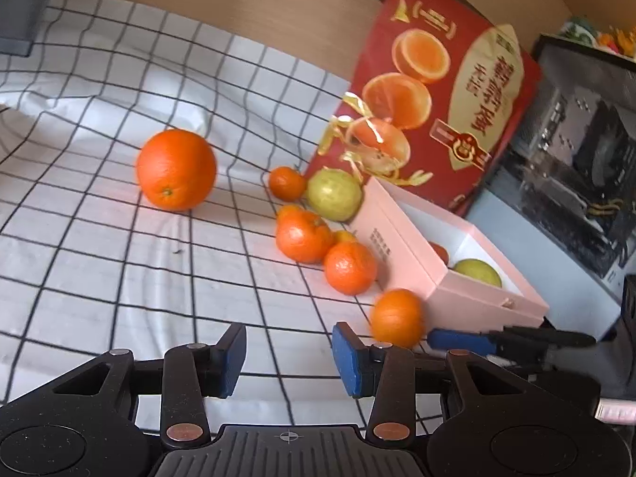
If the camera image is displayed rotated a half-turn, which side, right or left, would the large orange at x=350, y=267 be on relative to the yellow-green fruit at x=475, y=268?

right

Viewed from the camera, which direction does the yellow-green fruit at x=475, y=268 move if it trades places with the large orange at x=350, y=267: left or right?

left

